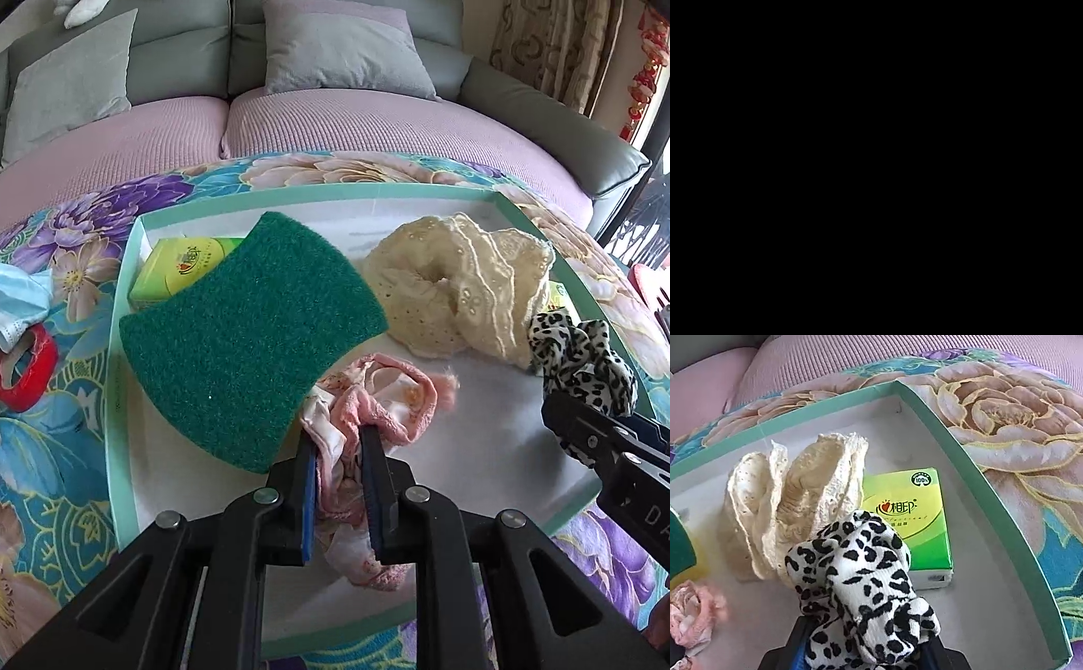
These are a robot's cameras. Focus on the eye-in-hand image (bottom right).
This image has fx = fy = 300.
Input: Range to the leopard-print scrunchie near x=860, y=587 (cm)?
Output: 9.2
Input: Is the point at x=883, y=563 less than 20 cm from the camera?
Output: Yes
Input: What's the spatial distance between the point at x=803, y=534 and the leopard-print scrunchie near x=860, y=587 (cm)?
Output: 4.9
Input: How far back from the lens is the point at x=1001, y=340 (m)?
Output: 0.402
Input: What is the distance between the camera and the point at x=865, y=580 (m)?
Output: 0.094
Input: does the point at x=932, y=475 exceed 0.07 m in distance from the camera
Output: Yes
